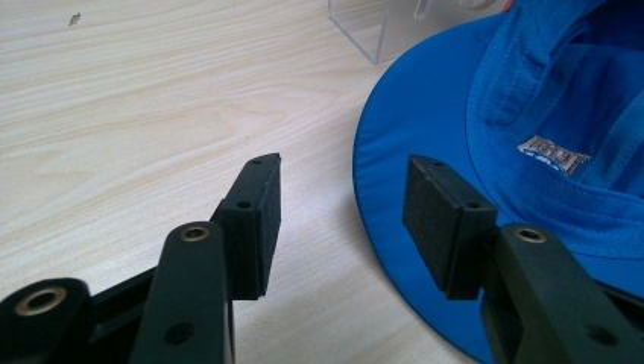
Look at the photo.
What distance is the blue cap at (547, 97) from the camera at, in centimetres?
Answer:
18.8 cm
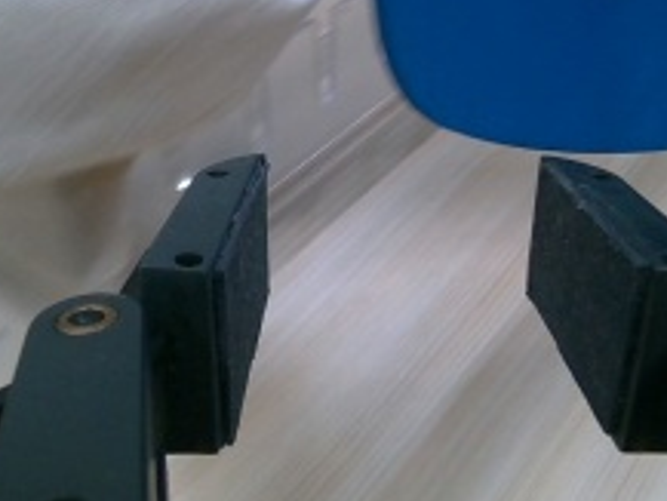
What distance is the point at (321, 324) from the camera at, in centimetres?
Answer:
24.6 cm
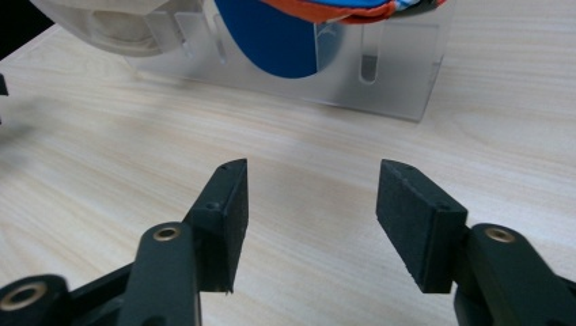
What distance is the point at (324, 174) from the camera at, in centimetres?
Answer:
18.7 cm
